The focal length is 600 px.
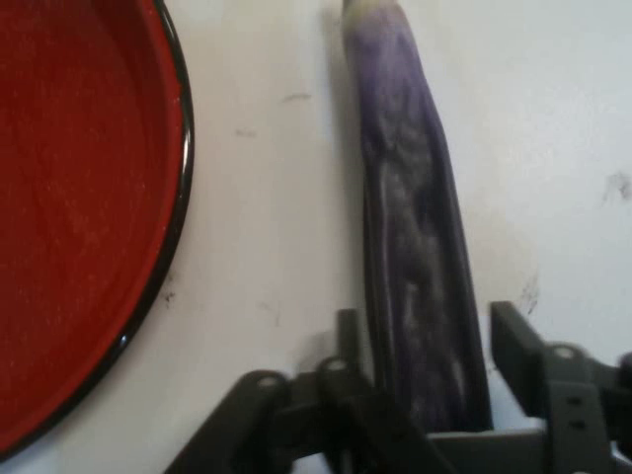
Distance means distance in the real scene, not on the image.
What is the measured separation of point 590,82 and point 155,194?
0.173m

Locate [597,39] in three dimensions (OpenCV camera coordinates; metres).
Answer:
(0.111, -0.078, 0.239)

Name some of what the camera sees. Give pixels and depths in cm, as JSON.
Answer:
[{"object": "eggplant", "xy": [409, 227], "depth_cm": 19.2}]

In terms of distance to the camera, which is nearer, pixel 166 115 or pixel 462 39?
pixel 166 115

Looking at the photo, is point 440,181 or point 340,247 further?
point 340,247

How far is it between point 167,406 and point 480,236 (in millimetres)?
135

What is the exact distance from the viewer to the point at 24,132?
0.778 ft

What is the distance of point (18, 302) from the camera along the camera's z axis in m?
0.228

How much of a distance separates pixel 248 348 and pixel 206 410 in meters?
0.028

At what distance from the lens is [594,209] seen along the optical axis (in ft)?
0.756

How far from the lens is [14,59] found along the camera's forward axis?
240mm

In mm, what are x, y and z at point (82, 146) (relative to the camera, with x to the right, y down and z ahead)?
(-92, -35, 235)

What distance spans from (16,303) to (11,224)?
0.031 m

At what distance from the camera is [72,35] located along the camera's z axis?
0.782 feet

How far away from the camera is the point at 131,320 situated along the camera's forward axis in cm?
19.8

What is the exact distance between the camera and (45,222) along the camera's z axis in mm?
232

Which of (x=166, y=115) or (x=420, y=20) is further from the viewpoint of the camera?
(x=420, y=20)

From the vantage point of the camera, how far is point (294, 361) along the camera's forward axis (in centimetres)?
22.7
